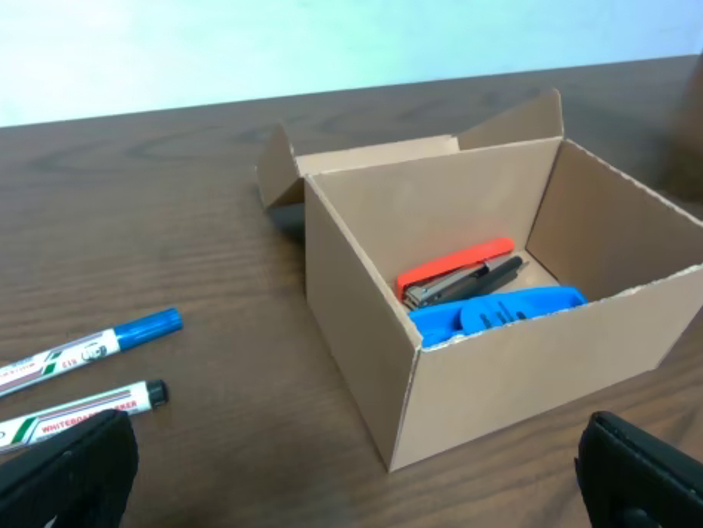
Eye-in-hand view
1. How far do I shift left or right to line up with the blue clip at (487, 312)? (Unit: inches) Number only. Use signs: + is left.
-3
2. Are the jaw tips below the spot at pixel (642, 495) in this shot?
no
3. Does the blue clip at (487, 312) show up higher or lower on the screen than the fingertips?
higher
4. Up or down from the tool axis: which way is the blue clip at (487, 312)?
down
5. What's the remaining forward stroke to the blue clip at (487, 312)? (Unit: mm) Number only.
182
